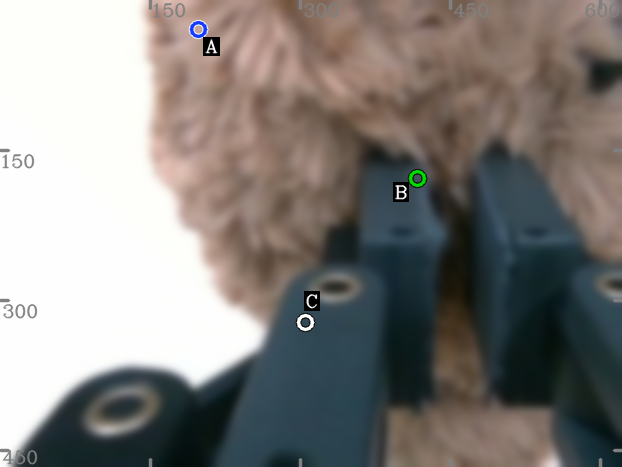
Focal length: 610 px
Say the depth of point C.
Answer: The distance between the lens and point C is 7.2 centimeters.
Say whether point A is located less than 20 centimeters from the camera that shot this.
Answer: Yep
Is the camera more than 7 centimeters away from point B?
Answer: Yep
